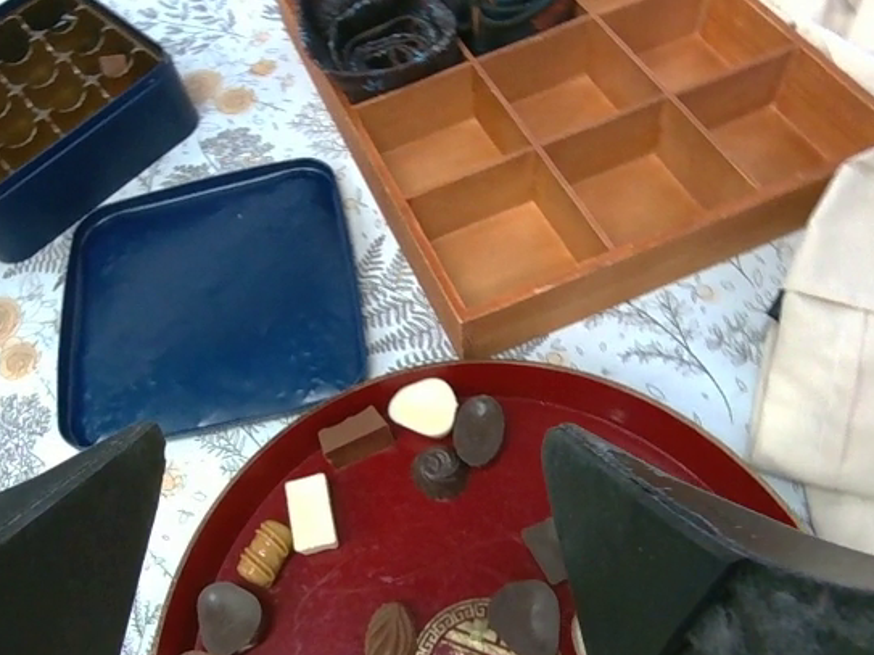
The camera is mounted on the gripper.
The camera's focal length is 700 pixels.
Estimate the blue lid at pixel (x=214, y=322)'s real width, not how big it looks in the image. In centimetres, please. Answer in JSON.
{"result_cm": 19.1}
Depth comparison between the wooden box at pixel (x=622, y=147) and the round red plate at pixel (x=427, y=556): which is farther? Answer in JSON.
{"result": "wooden box"}
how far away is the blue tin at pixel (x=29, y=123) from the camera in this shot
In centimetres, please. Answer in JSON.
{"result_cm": 49.5}
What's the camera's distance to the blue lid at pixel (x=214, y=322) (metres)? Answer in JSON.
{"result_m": 0.431}
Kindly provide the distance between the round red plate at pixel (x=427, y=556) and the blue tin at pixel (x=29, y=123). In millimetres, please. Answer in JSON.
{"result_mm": 407}
